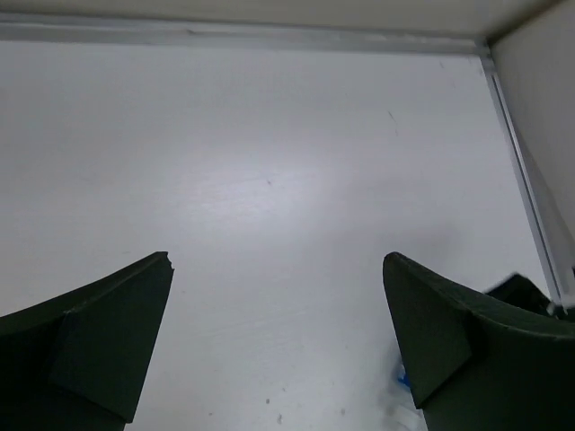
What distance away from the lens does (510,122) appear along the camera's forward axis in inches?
28.00

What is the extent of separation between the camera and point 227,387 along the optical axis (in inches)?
16.58

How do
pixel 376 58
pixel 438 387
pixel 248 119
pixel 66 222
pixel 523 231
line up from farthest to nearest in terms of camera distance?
1. pixel 523 231
2. pixel 376 58
3. pixel 248 119
4. pixel 66 222
5. pixel 438 387

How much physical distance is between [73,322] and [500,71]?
0.899m

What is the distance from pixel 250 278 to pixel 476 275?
0.393 metres

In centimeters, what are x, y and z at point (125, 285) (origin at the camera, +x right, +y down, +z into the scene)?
(-5.1, 2.0, 10.9)

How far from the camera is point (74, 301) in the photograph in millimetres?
93

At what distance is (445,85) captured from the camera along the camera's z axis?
25.60 inches

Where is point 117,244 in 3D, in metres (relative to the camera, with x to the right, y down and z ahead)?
(-0.201, 0.028, 0.406)

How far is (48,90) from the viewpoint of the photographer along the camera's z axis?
0.410m

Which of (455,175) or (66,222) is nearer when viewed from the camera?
(66,222)

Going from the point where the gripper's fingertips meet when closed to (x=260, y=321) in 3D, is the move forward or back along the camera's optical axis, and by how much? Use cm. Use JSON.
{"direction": "forward", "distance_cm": 29.9}

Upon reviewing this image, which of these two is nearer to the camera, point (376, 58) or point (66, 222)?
point (66, 222)

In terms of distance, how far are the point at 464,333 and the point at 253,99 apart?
18.80 inches

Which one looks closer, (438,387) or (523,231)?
(438,387)

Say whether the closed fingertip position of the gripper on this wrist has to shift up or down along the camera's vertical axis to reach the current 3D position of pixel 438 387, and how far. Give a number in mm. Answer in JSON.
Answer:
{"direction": "down", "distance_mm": 29}

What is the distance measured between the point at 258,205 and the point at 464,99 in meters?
0.467

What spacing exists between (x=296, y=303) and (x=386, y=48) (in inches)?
18.54

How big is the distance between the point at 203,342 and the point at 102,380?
0.343 metres

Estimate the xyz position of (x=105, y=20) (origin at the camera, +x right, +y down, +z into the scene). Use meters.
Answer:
(-0.242, -0.262, 0.455)

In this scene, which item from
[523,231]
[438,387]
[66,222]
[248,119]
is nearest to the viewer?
[438,387]

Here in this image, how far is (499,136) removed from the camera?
679 mm

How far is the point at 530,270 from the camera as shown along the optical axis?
2.105 feet

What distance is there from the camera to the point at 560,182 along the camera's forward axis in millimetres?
683

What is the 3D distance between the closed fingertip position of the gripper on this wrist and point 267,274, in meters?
0.320

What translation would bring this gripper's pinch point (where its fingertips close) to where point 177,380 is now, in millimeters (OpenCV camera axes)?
(-124, 168, 253)

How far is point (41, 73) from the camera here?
0.411m
